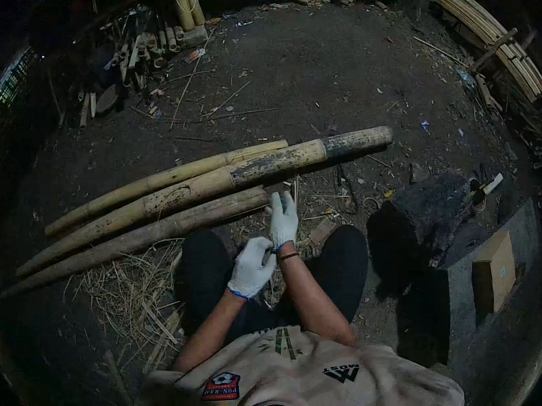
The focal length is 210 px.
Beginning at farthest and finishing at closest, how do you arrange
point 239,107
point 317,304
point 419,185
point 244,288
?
point 239,107
point 419,185
point 244,288
point 317,304

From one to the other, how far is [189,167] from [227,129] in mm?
275

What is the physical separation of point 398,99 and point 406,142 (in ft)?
0.956

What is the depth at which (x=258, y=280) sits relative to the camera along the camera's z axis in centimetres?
44.2

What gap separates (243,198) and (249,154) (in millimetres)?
181

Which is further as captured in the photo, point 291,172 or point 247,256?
point 291,172

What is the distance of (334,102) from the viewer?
923 millimetres

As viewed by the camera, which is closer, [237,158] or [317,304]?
[317,304]

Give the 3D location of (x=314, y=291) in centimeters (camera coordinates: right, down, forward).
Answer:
(9.2, 18.6, 40.6)

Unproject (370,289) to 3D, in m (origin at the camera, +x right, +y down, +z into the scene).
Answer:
(0.436, 0.379, 0.781)

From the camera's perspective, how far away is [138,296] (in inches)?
28.26

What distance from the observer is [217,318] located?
412 millimetres

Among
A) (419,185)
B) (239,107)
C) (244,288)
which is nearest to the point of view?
(244,288)

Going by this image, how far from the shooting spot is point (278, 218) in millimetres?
501

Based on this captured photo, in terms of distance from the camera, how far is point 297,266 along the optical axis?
0.443 m

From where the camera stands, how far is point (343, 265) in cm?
94.6

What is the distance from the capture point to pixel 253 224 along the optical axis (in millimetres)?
851

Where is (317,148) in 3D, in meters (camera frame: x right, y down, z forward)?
(0.182, -0.213, 0.785)

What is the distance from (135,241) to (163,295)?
0.851 ft

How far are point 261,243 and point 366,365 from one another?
1.130 feet

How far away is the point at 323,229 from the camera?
0.827 m

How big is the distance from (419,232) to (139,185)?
1.093m

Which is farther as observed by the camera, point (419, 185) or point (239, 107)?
point (239, 107)
